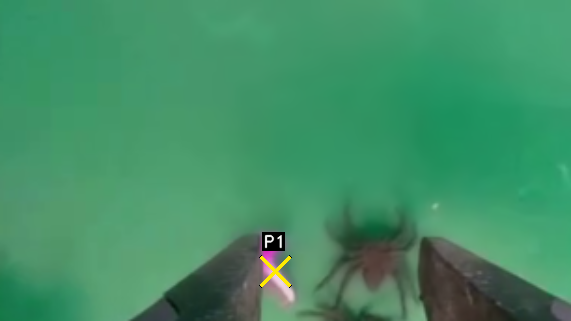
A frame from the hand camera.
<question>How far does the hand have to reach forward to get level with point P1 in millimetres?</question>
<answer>28 millimetres</answer>
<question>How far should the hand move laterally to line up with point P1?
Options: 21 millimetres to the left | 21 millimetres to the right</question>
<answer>21 millimetres to the left</answer>
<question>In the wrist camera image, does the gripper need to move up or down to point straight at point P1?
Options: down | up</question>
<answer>down</answer>
